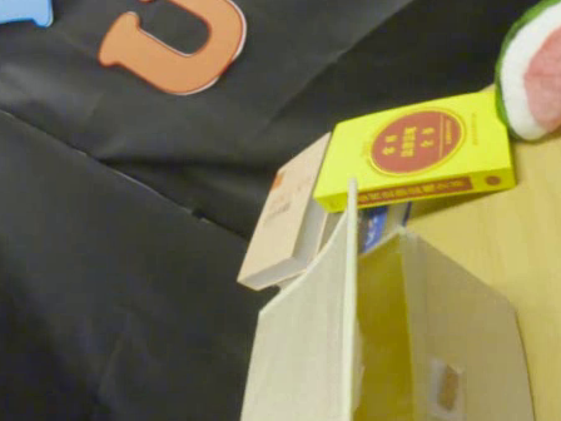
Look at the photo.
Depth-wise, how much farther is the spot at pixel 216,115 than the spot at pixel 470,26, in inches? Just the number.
11.9
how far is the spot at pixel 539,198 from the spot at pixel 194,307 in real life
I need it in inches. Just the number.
35.2
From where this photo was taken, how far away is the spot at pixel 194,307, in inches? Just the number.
41.0
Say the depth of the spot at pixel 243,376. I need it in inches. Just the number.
40.7
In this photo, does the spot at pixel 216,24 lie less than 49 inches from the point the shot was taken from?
yes
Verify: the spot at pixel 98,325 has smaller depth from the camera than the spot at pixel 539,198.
no
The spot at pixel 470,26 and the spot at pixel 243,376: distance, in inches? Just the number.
43.3
